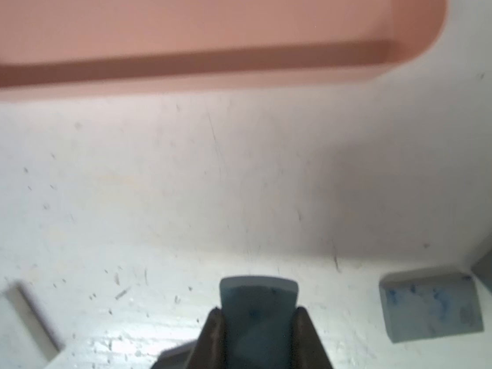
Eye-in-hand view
Q: Compared with the spot now at the image centre, does the blue-grey rectangular eraser at <431, 306> slip out of the picture later or earlier when the camera turns right?
A: later
Q: After mirroring the image top-to-bottom, is the blue-grey rectangular eraser at <431, 306> on the right or left side?
A: right
